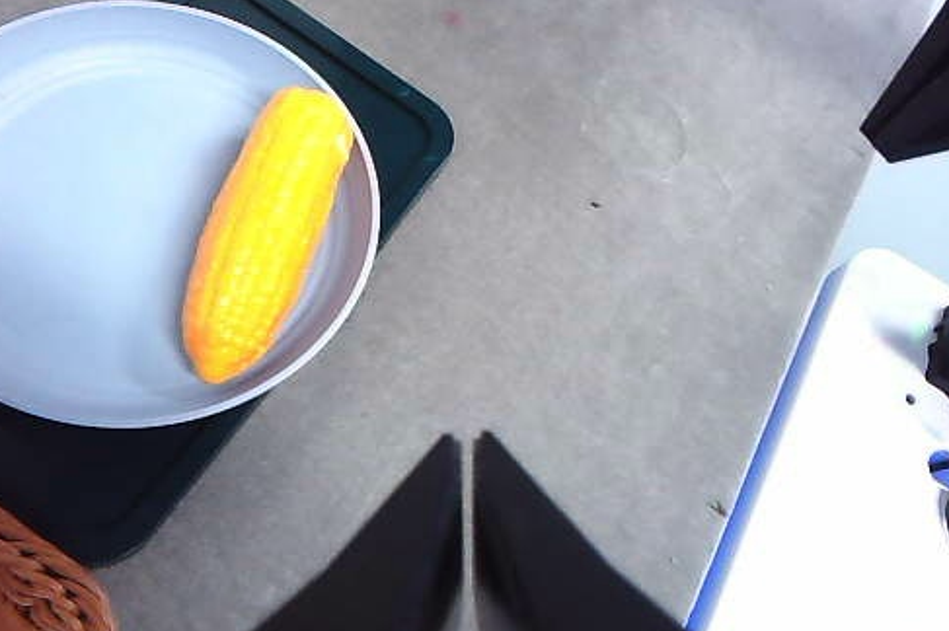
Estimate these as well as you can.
Input: Ignore everything else; how wide is the corn at pixel <265, 230> (mm)? Roughly is fine. Write numbers in words.
Output: Forty-nine millimetres.
Input: From where this photo was taken, how far away is the corn at pixel <265, 230> (mm)? Roughly is fine. Write numbers in words.
Output: Three hundred seventy-nine millimetres.
Input: how long is the corn at pixel <265, 230>
[mm] Roughly is fine. Write numbers in words.
Output: One hundred forty-two millimetres.
Input: Tell me the distance from the viewpoint to the plate at pixel <6, 226>. [mm] Roughly is fine. Write numbers in words.
Output: Three hundred eighty-four millimetres.
